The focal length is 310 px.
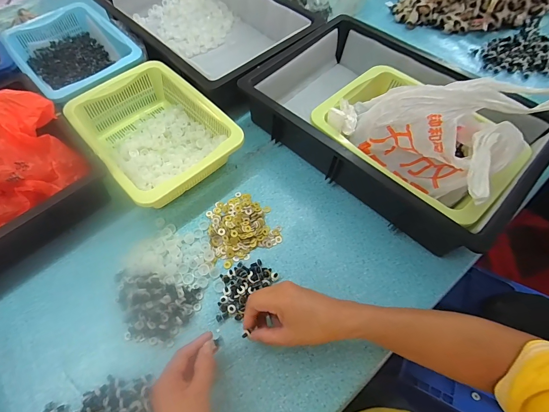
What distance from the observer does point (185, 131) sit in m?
0.57

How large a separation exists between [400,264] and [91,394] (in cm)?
45.8

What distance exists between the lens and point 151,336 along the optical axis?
399 millimetres

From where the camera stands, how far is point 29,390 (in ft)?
1.16

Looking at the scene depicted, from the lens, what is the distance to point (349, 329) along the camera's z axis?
0.35m

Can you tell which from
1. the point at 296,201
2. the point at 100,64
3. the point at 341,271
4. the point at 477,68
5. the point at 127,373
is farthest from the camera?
the point at 477,68

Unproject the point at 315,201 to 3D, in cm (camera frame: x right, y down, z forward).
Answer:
(6.7, -0.9, 53.9)

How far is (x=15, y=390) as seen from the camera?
35.1 cm

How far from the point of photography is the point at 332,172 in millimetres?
527

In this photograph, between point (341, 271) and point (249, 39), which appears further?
point (249, 39)

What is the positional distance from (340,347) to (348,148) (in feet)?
0.93

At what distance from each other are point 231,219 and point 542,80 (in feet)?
2.52

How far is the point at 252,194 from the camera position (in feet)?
1.75

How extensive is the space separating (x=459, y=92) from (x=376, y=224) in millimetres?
216

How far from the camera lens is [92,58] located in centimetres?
67.0

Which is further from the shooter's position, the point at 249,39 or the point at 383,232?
the point at 249,39

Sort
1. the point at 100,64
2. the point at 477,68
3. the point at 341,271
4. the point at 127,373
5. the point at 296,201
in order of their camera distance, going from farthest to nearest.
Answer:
the point at 477,68, the point at 100,64, the point at 296,201, the point at 341,271, the point at 127,373

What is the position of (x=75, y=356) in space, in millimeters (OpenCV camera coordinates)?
(-261, 197, 378)

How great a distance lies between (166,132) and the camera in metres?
0.57

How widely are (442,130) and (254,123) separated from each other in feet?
1.09

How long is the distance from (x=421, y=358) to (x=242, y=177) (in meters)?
0.36

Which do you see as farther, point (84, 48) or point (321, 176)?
point (84, 48)

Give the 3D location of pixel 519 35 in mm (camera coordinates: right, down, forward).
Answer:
(577, -405, 807)
